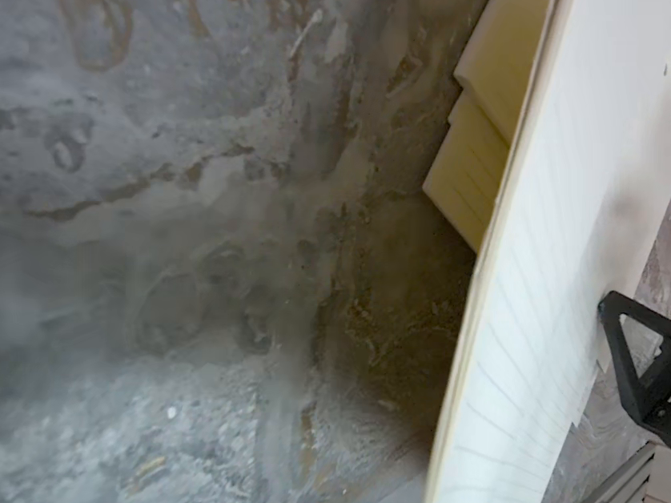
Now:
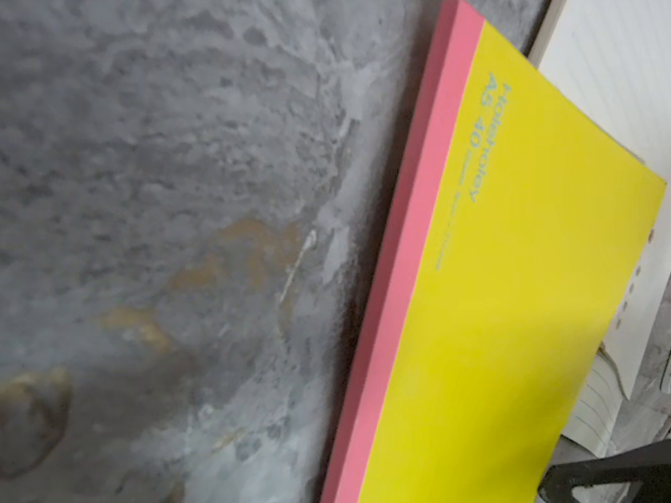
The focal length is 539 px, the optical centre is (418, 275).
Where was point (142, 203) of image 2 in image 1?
out of view
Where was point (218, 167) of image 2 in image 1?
out of view
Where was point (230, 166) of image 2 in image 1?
out of view
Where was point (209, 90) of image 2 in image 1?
out of view
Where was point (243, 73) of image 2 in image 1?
out of view
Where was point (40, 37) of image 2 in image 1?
out of view
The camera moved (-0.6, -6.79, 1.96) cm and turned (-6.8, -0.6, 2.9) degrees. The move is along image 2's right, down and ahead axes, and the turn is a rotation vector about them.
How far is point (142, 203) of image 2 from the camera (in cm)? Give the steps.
Same point in image 1: out of view, so can't triangulate
Depth ≈ 7.8 cm
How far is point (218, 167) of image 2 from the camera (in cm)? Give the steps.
Same point in image 1: out of view, so can't triangulate
Depth ≈ 8.7 cm
